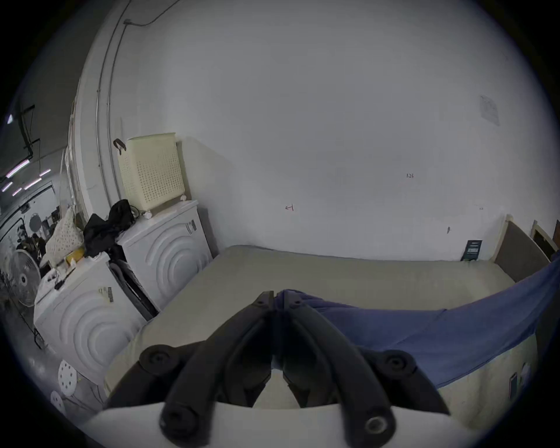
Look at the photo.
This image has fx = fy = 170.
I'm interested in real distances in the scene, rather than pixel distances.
> how far away is the spot at (249, 197) from the spot at (297, 130)
18.3 in
> how far away is the spot at (425, 219) from the spot at (243, 113)
45.0 in
> how far away is the spot at (389, 225) from the spot at (335, 288)
17.5 in
> the depth at the spot at (389, 225)?
30.1 in
> How far is the spot at (249, 197) from me, looking through this camera?
38.2 in
